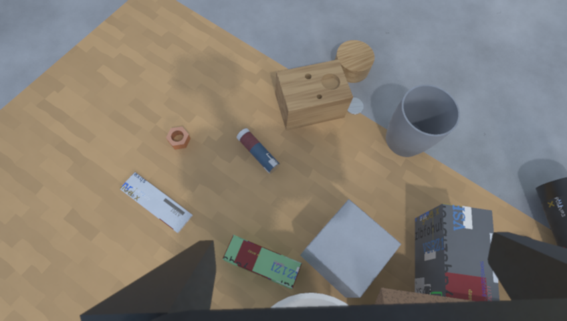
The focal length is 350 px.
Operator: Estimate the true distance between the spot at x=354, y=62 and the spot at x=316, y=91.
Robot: Approximately 70 mm.
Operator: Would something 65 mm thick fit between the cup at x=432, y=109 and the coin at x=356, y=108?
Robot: Nope.
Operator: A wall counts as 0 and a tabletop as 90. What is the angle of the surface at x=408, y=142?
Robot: Approximately 4 deg.
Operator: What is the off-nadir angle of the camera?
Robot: Approximately 21 deg.
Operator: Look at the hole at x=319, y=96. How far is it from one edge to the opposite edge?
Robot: Approximately 5 mm.
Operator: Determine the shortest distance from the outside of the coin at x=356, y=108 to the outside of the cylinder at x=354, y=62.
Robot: Approximately 20 mm.
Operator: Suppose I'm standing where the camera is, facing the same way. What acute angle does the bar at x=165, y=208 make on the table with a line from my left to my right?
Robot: Approximately 35 deg.
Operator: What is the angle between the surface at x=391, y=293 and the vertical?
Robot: Approximately 53 deg.
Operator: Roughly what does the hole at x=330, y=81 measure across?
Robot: Approximately 18 mm.
